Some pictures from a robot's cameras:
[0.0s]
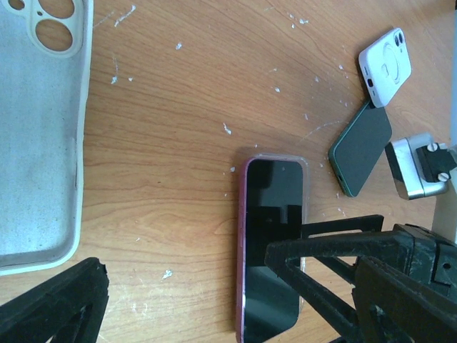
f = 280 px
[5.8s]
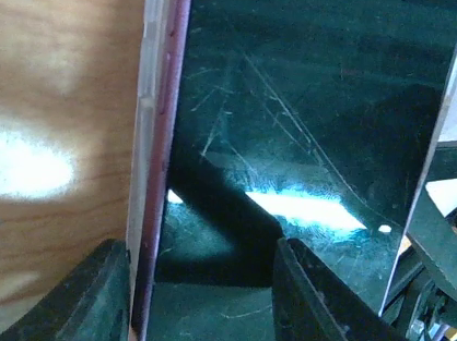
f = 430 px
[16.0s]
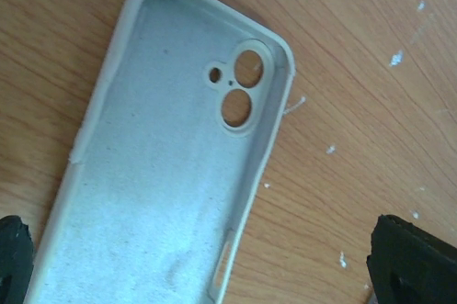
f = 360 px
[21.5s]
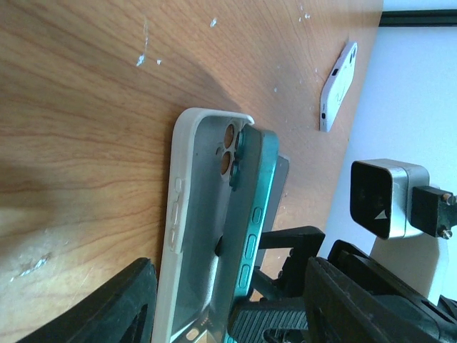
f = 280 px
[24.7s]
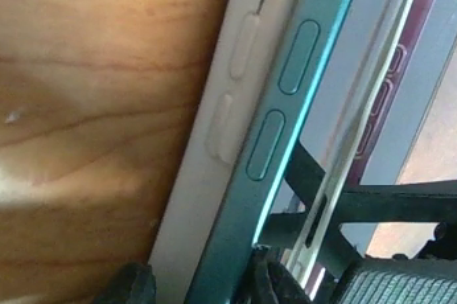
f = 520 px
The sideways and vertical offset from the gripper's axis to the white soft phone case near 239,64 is 0.6 centimetres right and 4.1 centimetres up.
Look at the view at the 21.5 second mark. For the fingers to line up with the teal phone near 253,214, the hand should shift 1.0 centimetres right.
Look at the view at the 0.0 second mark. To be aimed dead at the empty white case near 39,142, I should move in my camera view up.
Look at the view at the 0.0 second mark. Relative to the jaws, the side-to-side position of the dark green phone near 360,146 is 16.1 centimetres right.
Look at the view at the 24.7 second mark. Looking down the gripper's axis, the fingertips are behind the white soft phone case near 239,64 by 1.1 centimetres.
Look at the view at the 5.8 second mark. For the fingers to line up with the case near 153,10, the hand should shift 1.0 centimetres left.
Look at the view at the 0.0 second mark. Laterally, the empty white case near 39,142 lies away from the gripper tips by 9.6 centimetres left.
